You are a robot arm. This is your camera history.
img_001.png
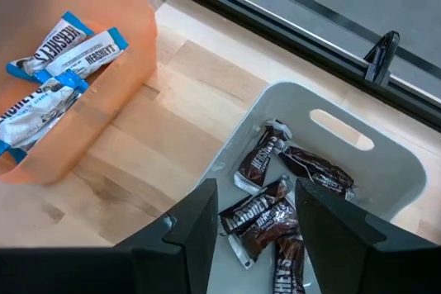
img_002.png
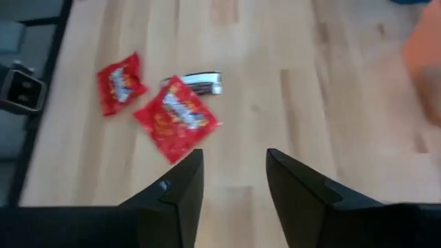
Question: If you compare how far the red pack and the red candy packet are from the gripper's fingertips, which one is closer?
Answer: red candy packet

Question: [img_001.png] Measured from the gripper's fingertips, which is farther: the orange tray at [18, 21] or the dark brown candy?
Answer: orange tray

